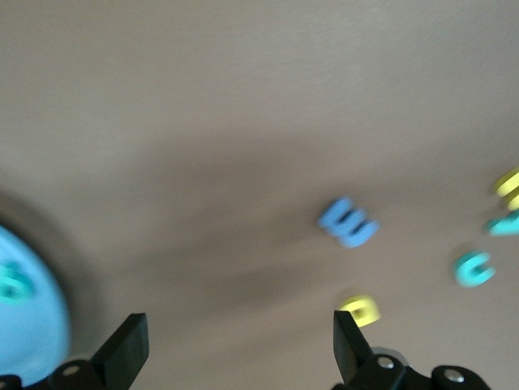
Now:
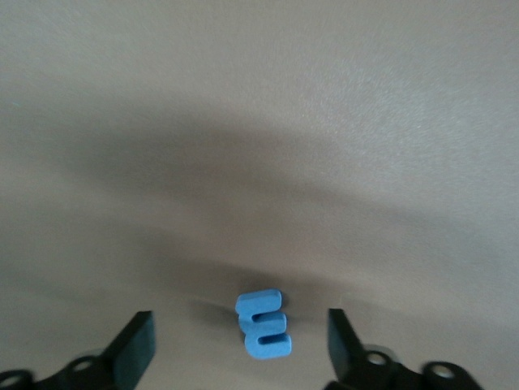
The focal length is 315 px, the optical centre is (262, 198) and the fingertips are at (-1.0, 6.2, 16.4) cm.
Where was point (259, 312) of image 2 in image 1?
[339, 217]
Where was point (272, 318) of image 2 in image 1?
[351, 214]
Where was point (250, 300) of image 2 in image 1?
[329, 213]
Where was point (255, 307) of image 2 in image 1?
[335, 215]
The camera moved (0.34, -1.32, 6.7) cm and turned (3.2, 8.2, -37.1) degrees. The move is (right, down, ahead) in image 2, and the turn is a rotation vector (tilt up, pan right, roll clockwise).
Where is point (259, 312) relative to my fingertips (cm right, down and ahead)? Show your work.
Same point in image 1: (339, 217)
Lens distortion: small
Corrected for the turn = (339, 217) rotated by (-3.2, -8.2, 37.1) degrees = (264, 261)
Parallax in y = 261 − 312 = -51 px
Pixels from centre = 261 − 198 = 63 px
Depth = (focal length × move down − pixels from centre × move ahead) / parallax = (315 × (-1.32) − 63 × 6.7) / (-51) = (-415.8 − 422.1) / (-51) = -837.9 / (-51) = 16.4 cm
Right of the camera = (x − centre x) × depth / focal length = (259 − 262) × 16.4 / 315 = -0.2 cm
Down from the camera = (y − centre y) × depth / focal length = (312 − 198) × 16.4 / 315 = 5.9 cm
Offset = (right, down, depth) − fingertips = (-0.2, 5.9, 16.4) − (-1.0, 6.2, 16.4) = (0.8, -0.3, 0.0) cm
Between the fingers? yes
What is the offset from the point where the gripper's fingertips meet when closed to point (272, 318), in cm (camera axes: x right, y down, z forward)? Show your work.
Same point in image 1: (351, 214)
Lens distortion: small
Corrected for the turn = (351, 214) rotated by (-3.2, -8.2, 37.1) degrees = (275, 266)
Parallax in y = 266 − 318 = -52 px
Pixels from centre = 266 − 198 = 68 px
Depth = (focal length × move down − pixels from centre × move ahead) / parallax = (315 × (-1.32) − 68 × 6.7) / (-52) = (-415.8 − 455.6) / (-52) = -871.4 / (-52) = 16.8 cm
Right of the camera = (x − centre x) × depth / focal length = (272 − 262) × 16.8 / 315 = 0.5 cm
Down from the camera = (y − centre y) × depth / focal length = (318 − 198) × 16.8 / 315 = 6.4 cm
Offset = (right, down, depth) − fingertips = (0.5, 6.4, 16.8) − (-1.0, 6.2, 16.4) = (1.5, 0.2, 0.4) cm
Between the fingers? yes
